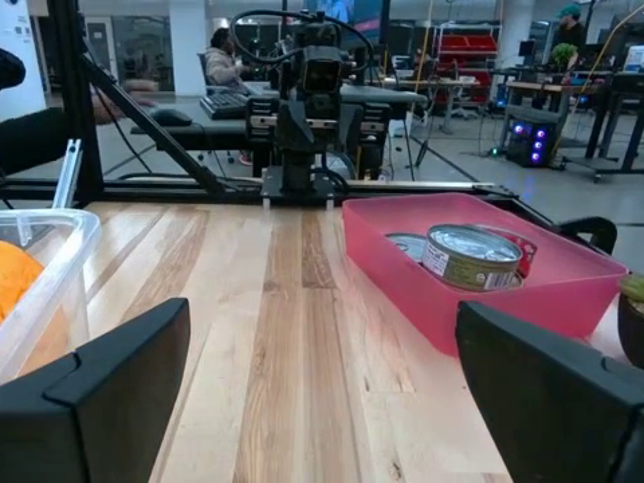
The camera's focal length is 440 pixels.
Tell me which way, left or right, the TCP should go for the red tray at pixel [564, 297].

right

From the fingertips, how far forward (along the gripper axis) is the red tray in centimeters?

23.6

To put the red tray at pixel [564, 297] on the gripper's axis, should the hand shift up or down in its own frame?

down

